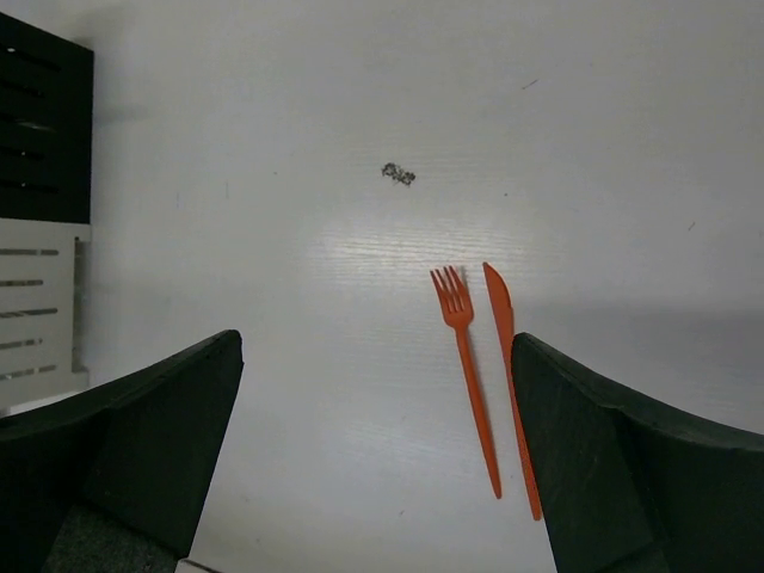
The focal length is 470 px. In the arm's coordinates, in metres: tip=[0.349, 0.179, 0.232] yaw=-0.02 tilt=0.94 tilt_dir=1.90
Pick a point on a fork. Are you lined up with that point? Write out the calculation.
Fork: at (451, 291)
Going straight down, the gripper lands at: (510, 308)
Error right in the image ≈ -0.043 m
Error up in the image ≈ 0.011 m
Image right, in the arm's axes = (cos(yaw), sin(yaw)) = (cos(-0.02), sin(-0.02)) = (1.000, -0.020)
Image up, in the arm's axes = (-sin(yaw), cos(yaw)) = (0.020, 1.000)
Move = error right * image right + error up * image up = -0.043 * (1.000, -0.020) + 0.011 * (0.020, 1.000) = (-0.043, 0.012) m
Target = tip + move = (0.349, 0.179) + (-0.043, 0.012) = (0.306, 0.191) m
Length of the move = sqrt((-0.043)^2 + 0.012^2) = 0.045 m
Lined up (within 0.02 m)? 0.045 >= 0.02, so no
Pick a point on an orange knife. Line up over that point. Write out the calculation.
Orange knife: at (497, 289)
Going straight down, the gripper lands at: (510, 308)
Error right in the image ≈ -0.009 m
Error up in the image ≈ 0.013 m
Image right, in the arm's axes = (cos(yaw), sin(yaw)) = (cos(-0.02), sin(-0.02)) = (1.000, -0.020)
Image up, in the arm's axes = (-sin(yaw), cos(yaw)) = (0.020, 1.000)
Move = error right * image right + error up * image up = -0.009 * (1.000, -0.020) + 0.013 * (0.020, 1.000) = (-0.009, 0.013) m
Target = tip + move = (0.349, 0.179) + (-0.009, 0.013) = (0.340, 0.192) m
Length of the move = sqrt((-0.009)^2 + 0.013^2) = 0.016 m
Lined up before moving (within 0.02 m)? 0.016 < 0.02, so yes
